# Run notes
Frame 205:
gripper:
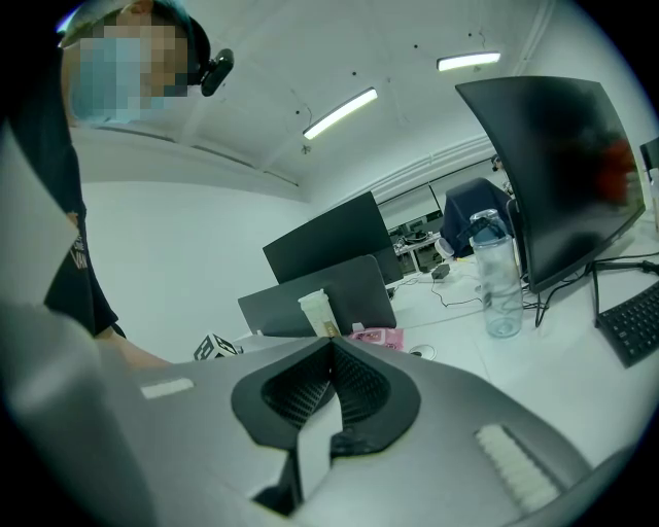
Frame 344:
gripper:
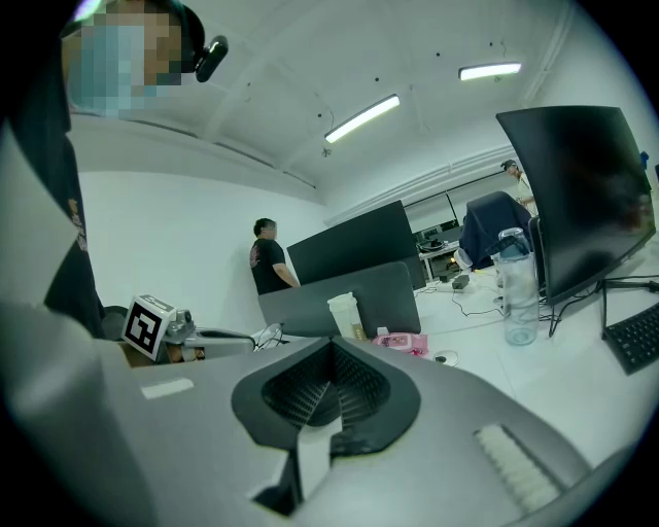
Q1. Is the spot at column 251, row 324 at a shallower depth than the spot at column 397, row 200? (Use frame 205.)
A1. yes

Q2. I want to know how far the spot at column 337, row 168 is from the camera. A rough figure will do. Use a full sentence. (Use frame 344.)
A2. From the lens, the spot at column 337, row 168 is about 11 feet away.

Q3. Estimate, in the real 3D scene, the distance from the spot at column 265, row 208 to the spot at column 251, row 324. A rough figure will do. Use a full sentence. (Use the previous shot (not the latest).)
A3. A string stretched from the spot at column 265, row 208 to the spot at column 251, row 324 would measure 7 feet.

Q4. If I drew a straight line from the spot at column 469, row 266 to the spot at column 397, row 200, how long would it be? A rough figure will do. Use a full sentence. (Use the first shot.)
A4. The distance of the spot at column 469, row 266 from the spot at column 397, row 200 is about 9 feet.

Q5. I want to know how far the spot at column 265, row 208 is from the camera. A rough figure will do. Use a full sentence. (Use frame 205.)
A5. The spot at column 265, row 208 has a depth from the camera of 8 feet.

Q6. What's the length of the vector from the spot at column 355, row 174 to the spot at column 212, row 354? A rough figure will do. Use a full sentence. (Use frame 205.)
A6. The distance of the spot at column 355, row 174 from the spot at column 212, row 354 is about 11 feet.

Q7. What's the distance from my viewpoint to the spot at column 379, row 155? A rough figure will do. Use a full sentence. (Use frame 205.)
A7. Looking through the camera, the spot at column 379, row 155 is about 8 feet away.

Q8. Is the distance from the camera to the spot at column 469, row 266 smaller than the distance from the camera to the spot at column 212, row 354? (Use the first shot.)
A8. no

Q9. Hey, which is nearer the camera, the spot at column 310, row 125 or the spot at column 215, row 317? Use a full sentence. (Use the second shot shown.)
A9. Between the spot at column 215, row 317 and the spot at column 310, row 125, the nearer to the camera turns out to be the spot at column 215, row 317.

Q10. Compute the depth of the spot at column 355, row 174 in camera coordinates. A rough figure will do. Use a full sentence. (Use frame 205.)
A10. The spot at column 355, row 174 has a depth from the camera of 9 feet.

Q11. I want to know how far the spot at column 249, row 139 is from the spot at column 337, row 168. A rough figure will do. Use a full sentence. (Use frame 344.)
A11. In the real scene, the spot at column 249, row 139 and the spot at column 337, row 168 are separated by 7 feet, point to point.

